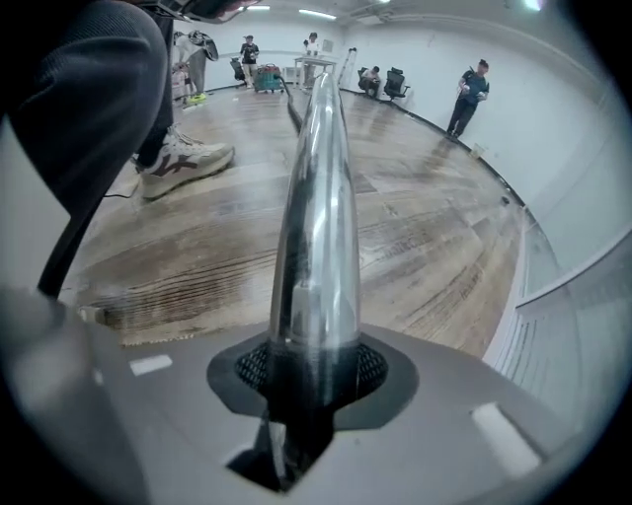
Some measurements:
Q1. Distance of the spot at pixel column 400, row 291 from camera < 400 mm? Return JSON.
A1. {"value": true}

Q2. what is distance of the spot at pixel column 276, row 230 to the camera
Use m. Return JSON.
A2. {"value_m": 0.267}

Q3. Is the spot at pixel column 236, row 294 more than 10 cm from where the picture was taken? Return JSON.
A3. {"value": true}

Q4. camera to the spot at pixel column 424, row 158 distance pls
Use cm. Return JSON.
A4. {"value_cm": 68.3}

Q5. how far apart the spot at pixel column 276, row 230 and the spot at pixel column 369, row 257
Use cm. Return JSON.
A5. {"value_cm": 17.6}

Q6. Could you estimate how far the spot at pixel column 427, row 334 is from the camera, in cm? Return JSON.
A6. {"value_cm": 19.8}

